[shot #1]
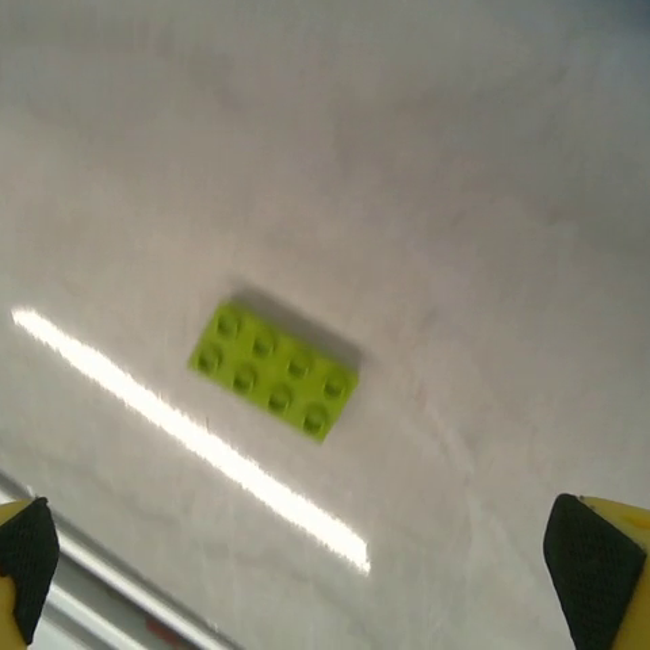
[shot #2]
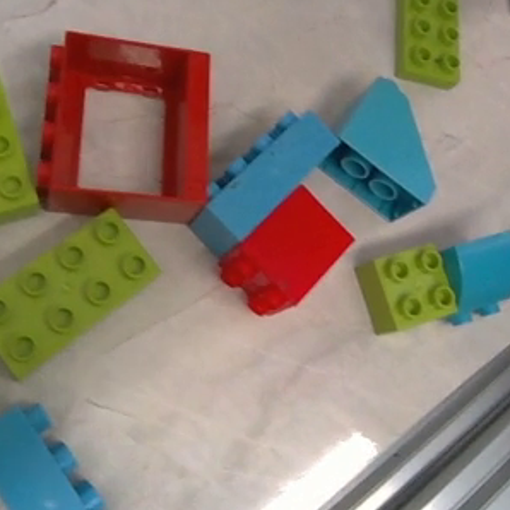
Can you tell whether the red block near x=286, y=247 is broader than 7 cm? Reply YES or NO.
NO.
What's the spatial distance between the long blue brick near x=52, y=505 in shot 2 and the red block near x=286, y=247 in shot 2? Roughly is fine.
12 cm.
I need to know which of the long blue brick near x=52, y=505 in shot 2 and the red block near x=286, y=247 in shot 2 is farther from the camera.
The red block.
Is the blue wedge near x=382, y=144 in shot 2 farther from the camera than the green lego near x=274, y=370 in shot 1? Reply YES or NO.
YES.
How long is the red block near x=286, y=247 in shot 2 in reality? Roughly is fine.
5 cm.
